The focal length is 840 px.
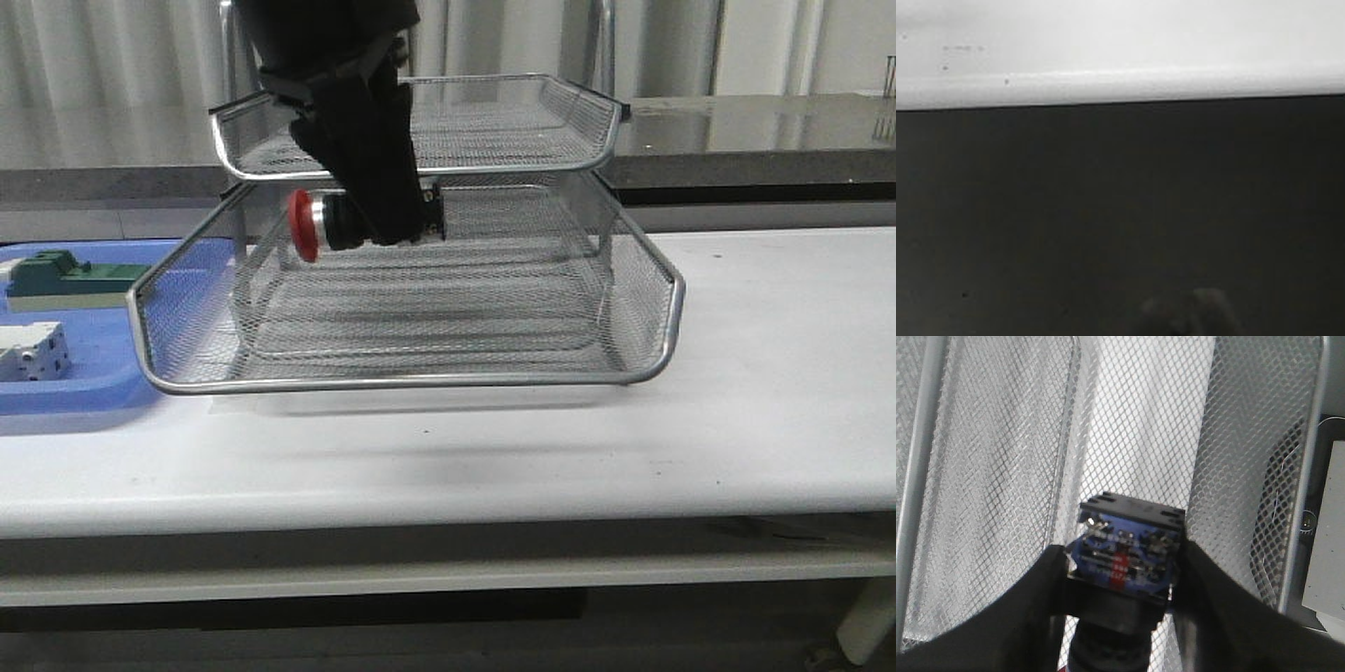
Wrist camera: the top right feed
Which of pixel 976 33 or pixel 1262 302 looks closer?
pixel 976 33

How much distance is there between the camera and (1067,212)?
1189 mm

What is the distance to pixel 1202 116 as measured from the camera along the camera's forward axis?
1.03 m

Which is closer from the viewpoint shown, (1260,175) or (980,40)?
(980,40)

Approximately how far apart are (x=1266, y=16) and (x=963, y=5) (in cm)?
15.4

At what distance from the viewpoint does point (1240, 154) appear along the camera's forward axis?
1168mm

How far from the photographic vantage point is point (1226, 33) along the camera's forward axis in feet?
1.33

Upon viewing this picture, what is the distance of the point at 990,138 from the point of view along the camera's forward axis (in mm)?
1240

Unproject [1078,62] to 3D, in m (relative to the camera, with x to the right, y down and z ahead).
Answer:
(-0.020, -0.052, 0.411)

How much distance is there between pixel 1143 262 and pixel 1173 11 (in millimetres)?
767

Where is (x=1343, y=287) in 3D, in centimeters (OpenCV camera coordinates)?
(29.4, 15.8, 109.3)

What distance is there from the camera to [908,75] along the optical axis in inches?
16.58

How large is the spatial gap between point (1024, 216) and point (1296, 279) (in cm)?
38.9

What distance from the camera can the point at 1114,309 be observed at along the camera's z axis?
44.86 inches

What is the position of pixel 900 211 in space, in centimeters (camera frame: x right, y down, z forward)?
(-31.5, 6.1, 123.2)

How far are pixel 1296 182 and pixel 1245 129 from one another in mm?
104

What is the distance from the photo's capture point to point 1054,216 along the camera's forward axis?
3.906 ft

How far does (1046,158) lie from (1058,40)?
80.5 cm

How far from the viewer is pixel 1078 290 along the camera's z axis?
1155 millimetres

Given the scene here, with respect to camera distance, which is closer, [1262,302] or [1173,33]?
[1173,33]

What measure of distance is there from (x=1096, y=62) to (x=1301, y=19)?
0.10 m
